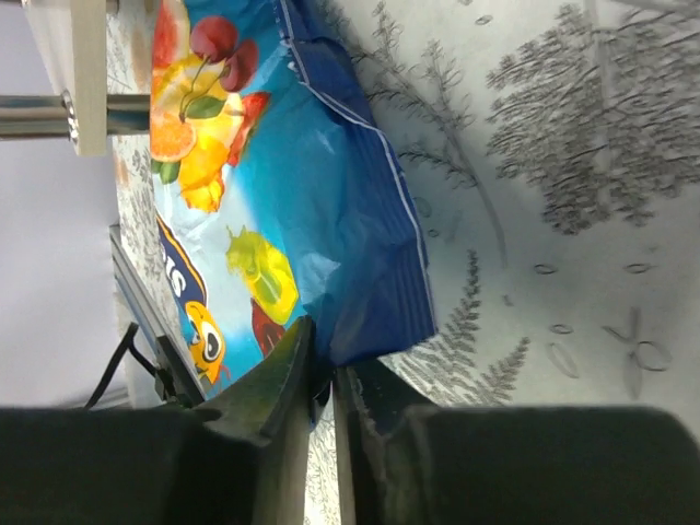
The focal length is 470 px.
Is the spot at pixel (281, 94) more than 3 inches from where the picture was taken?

yes

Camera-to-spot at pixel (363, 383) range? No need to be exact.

approximately 4 inches

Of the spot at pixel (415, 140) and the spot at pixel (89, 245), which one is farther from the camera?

the spot at pixel (89, 245)

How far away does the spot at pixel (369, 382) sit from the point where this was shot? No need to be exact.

approximately 4 inches

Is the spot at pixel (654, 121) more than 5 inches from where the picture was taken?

no

